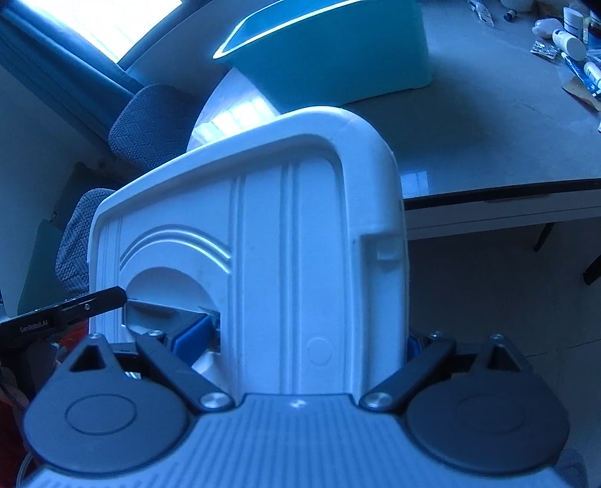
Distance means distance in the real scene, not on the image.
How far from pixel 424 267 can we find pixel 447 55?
855mm

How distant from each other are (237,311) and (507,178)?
26.7 cm

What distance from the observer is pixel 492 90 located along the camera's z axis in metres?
0.264

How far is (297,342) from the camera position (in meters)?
0.101

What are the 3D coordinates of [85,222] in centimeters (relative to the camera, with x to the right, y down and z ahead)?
(-48.7, -6.6, 51.2)

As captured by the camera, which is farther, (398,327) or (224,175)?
(224,175)

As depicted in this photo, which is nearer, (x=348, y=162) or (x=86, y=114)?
(x=348, y=162)

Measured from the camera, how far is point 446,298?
95.4 cm

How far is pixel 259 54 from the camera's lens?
0.271m

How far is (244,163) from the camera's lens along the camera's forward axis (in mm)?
121

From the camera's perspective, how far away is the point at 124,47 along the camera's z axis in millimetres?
880

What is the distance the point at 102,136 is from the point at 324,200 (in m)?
1.272

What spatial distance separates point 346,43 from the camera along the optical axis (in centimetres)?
25.3

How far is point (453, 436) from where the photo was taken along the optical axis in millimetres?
38

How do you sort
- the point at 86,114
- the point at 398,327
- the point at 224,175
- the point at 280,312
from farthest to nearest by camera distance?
the point at 86,114 → the point at 224,175 → the point at 280,312 → the point at 398,327

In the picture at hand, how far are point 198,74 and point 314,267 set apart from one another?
3.779ft

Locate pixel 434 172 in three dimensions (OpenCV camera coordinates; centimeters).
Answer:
(14.1, -8.0, 25.5)

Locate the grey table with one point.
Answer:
(488, 142)
